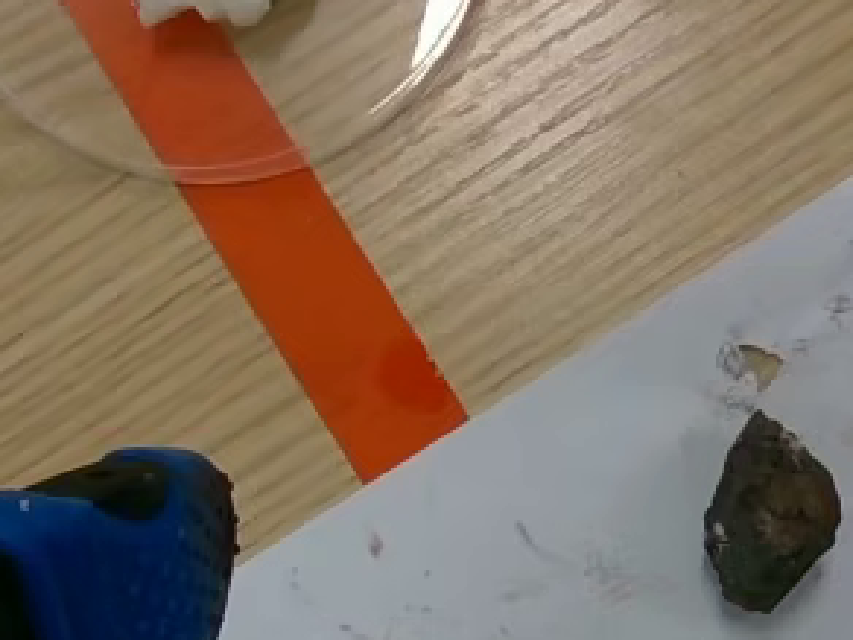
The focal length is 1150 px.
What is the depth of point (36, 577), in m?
0.084
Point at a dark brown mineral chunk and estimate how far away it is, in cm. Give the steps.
Location: (775, 509)
Edge pixels: (713, 567), (813, 456)
Span in pixels = sqrt((813 - 713)^2 + (567 - 456)^2) = 149 px
Actual span ≈ 2.2 cm
Depth = focal length * actual span / span in pixels = 1150 * 2.2 / 149 = 17.0 cm
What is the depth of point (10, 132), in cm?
18.6
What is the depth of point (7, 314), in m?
0.185
